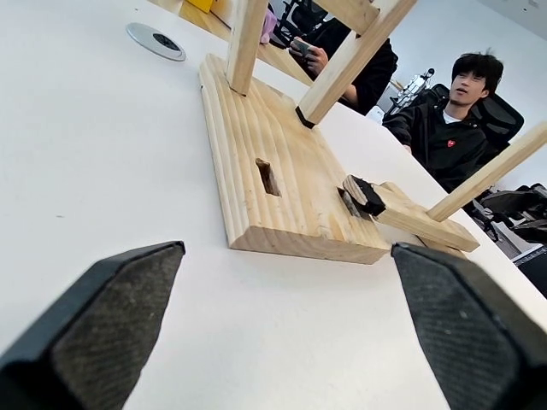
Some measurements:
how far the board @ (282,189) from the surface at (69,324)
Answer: around 16.0 cm
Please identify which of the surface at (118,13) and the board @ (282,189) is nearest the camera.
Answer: the board @ (282,189)
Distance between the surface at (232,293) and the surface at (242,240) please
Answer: around 3.4 cm
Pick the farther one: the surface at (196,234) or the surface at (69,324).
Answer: the surface at (196,234)
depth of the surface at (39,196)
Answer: around 12.4 cm
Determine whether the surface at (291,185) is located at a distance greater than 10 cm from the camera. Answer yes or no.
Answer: yes
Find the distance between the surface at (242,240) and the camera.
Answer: around 16.6 cm
